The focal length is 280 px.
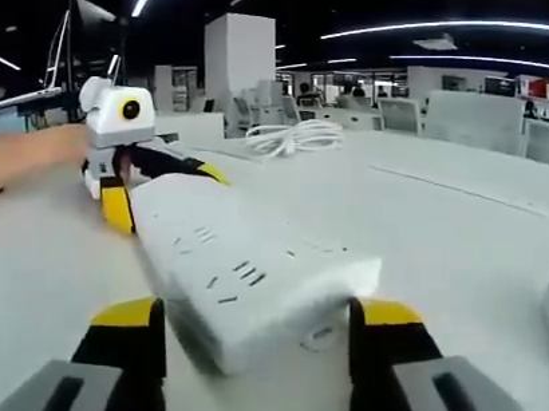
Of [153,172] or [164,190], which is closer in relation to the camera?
[164,190]

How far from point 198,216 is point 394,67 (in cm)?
540.8

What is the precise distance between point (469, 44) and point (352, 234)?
5193mm

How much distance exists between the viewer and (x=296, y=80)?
501.8 cm

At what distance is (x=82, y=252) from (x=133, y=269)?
0.054 meters

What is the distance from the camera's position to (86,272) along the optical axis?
0.499 feet

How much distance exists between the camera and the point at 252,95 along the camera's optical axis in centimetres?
376.1

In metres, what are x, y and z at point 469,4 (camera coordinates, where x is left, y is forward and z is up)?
(-2.856, 2.503, 2.718)

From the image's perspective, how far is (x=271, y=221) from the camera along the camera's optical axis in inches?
6.25

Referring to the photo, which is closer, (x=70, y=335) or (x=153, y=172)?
(x=70, y=335)

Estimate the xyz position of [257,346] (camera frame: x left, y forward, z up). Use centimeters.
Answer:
(0.6, 9.8, -5.4)

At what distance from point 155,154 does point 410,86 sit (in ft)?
17.238

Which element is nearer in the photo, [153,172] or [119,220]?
[119,220]

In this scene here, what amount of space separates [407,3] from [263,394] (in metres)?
4.706

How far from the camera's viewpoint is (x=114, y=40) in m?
1.344

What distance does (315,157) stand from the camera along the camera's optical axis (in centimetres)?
50.7

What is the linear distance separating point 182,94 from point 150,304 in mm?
5575

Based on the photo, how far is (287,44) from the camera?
191.84 inches

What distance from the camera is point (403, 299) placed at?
0.453 feet

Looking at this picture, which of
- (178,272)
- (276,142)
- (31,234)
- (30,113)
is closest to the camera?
(178,272)

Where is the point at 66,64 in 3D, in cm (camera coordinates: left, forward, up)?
(69.7, 67.0, 46.0)

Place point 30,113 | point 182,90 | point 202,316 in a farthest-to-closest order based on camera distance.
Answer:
point 182,90, point 30,113, point 202,316

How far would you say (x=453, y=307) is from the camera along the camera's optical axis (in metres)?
0.125
